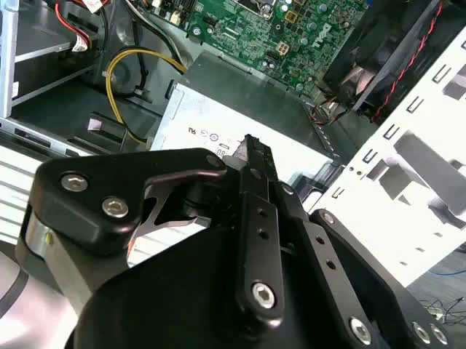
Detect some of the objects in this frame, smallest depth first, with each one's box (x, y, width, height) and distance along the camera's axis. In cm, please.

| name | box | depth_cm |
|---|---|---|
| black cooling fan | [324, 0, 142, 124] | 19.6 |
| open metal computer case | [0, 0, 466, 286] | 20.4 |
| yellow cable | [106, 49, 80, 95] | 27.6 |
| green motherboard | [149, 0, 219, 98] | 31.1 |

